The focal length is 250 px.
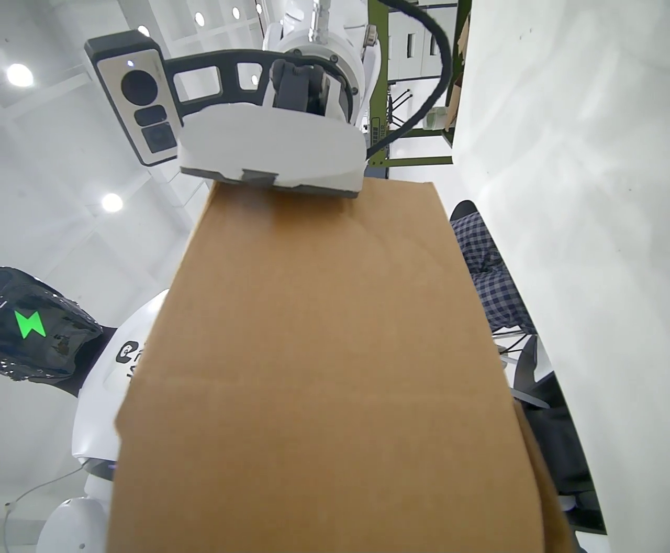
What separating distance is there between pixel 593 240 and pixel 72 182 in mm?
4859

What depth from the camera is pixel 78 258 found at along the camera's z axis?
311.7 centimetres

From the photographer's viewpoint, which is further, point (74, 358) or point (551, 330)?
point (74, 358)

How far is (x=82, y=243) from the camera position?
3174 mm

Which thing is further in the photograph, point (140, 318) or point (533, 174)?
point (140, 318)

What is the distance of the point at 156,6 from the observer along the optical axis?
11.106 feet

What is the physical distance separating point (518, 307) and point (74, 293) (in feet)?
14.897

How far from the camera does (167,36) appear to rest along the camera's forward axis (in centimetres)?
360.7

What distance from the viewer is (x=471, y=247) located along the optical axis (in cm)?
65.8

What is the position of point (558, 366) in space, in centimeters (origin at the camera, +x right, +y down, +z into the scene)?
(23.2, 10.3, 23.8)

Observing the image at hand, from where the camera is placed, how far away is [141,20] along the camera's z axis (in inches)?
133.38

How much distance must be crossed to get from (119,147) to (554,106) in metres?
5.197

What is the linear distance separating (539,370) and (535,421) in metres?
0.130

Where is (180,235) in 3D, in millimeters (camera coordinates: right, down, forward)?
(-2757, -552, 4496)

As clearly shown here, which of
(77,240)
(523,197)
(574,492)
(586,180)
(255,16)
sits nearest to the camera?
(586,180)

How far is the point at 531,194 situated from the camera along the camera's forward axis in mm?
272

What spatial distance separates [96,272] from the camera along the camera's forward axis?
3.298m

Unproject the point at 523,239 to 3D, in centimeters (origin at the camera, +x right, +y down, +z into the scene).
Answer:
(23.4, -3.2, 29.3)

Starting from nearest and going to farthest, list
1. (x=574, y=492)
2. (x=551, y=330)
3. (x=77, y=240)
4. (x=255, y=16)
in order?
(x=551, y=330) < (x=574, y=492) < (x=77, y=240) < (x=255, y=16)

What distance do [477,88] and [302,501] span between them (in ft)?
1.711

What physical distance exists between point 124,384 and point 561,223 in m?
0.523

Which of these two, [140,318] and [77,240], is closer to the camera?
[140,318]

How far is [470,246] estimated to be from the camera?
0.659 m
